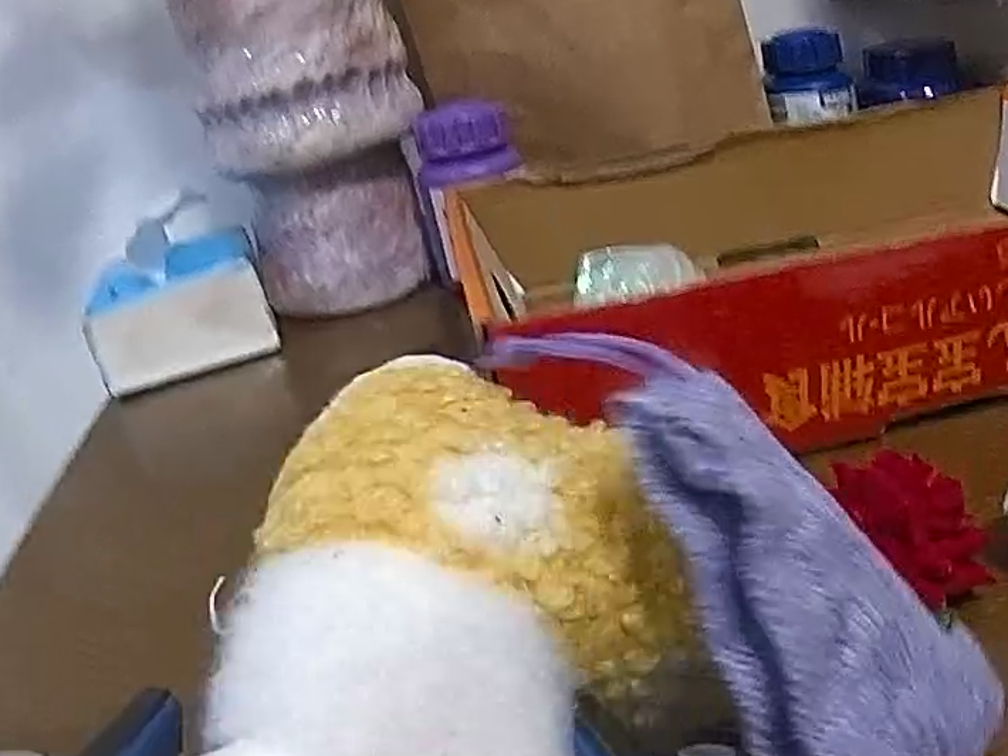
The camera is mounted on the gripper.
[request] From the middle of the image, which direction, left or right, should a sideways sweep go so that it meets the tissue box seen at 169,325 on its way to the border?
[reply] left
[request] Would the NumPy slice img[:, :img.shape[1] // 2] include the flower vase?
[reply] yes
